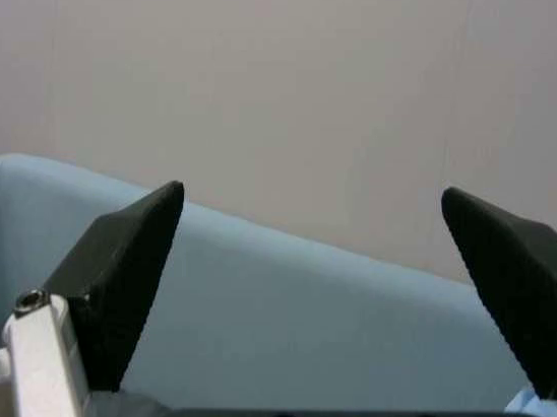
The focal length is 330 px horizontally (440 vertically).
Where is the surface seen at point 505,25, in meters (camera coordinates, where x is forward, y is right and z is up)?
(0.575, 0.410, 0.247)

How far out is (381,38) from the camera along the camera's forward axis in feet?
2.057

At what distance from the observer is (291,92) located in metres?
0.659

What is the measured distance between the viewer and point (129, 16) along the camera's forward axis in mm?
710

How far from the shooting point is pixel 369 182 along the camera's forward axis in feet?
2.185

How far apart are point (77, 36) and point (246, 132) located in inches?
16.98

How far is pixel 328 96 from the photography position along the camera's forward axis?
2.113ft

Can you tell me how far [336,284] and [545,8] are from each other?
532 mm

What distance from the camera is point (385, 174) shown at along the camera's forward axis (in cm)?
65.5

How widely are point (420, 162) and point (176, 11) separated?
55.8 cm

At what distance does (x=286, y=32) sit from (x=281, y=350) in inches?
19.36

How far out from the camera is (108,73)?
72.4 centimetres

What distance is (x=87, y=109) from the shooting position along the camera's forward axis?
2.440 ft

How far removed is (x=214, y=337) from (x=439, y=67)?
24.32 inches

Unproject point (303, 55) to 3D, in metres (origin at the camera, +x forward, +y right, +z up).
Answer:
(0.652, 0.050, 0.230)

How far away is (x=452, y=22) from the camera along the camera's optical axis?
1.941 ft

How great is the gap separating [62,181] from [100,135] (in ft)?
0.347

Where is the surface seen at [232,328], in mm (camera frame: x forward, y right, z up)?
(728, -101, -197)
